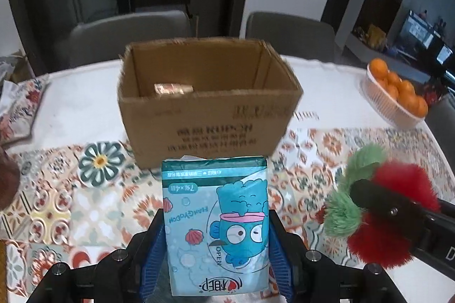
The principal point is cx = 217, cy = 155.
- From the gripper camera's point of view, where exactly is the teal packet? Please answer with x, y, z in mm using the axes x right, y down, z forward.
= (0, 19, 98)
